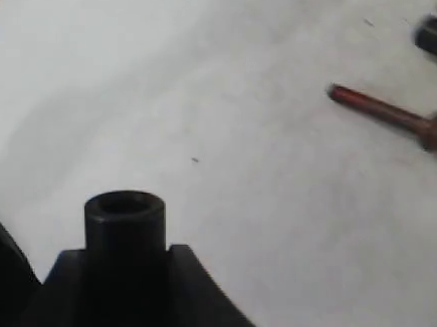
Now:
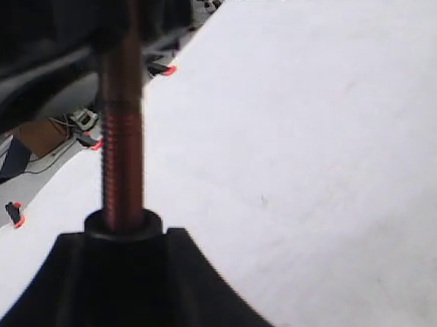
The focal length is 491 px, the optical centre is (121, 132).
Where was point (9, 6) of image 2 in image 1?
moved
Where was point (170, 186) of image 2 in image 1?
out of view
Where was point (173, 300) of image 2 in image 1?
on the gripper
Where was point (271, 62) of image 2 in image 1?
out of view
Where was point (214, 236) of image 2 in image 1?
[140, 8]
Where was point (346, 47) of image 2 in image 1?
out of view
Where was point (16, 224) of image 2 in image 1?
out of view
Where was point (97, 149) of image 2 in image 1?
out of view
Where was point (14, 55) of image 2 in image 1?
moved
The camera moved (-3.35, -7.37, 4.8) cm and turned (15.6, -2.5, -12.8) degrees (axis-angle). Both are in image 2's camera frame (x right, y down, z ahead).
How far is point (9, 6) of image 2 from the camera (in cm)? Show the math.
Match in image 1: it moved, so can't triangulate
Estimated depth ≈ 11.6 cm
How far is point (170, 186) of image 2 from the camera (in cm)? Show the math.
Match in image 1: out of view, so can't triangulate
Estimated depth ≈ 54.5 cm
